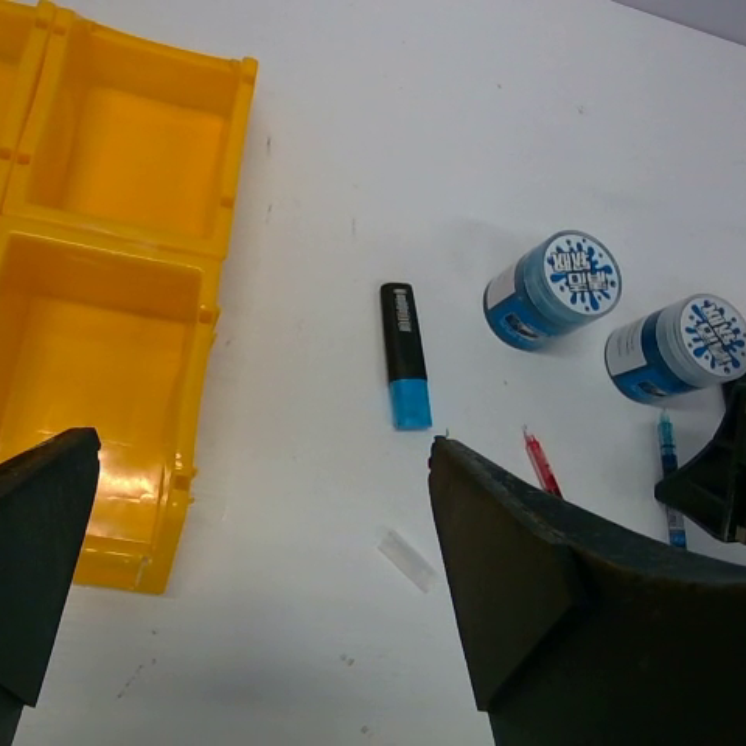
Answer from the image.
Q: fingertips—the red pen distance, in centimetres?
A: 34.2 cm
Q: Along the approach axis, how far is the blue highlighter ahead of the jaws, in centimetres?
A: 22.1 cm
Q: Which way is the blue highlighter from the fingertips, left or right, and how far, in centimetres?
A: right: 8.5 cm
